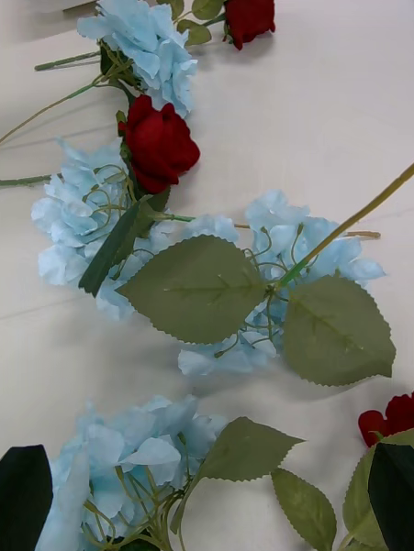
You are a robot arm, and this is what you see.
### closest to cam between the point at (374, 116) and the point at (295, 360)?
Should be the point at (295, 360).

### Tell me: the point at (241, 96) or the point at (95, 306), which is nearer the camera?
The point at (95, 306).

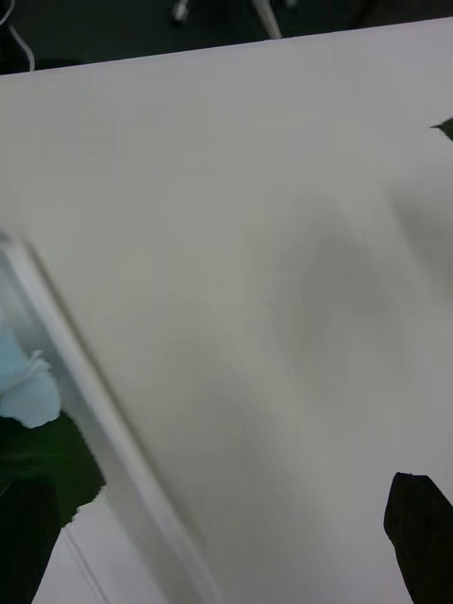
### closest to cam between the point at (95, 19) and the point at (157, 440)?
Should be the point at (157, 440).

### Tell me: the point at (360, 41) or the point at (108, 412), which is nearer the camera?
The point at (108, 412).

